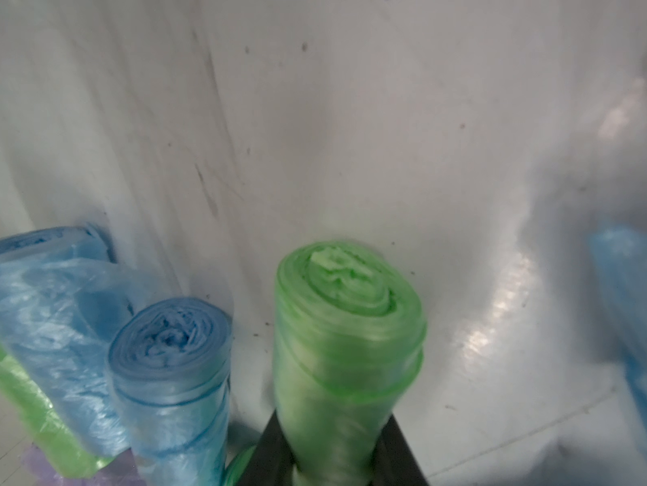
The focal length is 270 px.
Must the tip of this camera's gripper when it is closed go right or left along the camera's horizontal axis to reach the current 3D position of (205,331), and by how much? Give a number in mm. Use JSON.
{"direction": "left", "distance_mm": 44}

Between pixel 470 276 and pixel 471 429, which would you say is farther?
pixel 471 429

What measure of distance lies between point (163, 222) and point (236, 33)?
0.214ft

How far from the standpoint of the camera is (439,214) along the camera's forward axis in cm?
6.7

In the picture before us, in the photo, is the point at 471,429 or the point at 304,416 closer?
the point at 304,416

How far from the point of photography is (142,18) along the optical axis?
7.4cm

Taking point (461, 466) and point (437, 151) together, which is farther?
point (461, 466)

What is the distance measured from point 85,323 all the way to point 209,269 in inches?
1.66

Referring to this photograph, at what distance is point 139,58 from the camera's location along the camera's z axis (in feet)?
0.259

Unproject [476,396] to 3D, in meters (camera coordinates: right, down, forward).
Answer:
(0.050, 0.047, 0.086)

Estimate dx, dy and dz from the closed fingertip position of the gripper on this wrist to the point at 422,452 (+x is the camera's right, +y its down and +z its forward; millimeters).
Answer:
(34, 27, 11)

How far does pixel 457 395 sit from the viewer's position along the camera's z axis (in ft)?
0.292

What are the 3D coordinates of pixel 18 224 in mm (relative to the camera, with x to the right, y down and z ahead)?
(-147, -8, 138)

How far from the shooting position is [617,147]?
5.0 cm

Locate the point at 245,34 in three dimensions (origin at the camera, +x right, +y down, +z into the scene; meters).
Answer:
(-0.019, -0.046, 0.066)

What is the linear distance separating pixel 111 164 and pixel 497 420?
156 mm

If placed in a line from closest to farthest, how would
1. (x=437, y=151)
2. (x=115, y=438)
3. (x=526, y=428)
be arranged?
(x=437, y=151) < (x=526, y=428) < (x=115, y=438)

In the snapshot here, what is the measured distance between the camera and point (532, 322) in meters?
0.070

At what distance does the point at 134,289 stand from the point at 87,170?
0.045 metres

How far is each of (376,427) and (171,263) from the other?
93 mm

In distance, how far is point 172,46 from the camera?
0.074 m

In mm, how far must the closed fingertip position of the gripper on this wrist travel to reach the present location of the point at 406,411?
28

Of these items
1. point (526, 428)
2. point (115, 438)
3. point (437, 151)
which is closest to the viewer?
point (437, 151)

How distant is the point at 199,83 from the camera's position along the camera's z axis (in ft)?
0.246

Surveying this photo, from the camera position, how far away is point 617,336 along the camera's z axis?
2.47 inches

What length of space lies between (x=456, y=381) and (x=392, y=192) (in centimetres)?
6.2

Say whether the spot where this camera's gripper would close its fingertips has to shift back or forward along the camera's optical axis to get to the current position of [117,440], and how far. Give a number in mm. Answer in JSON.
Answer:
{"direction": "forward", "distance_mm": 25}
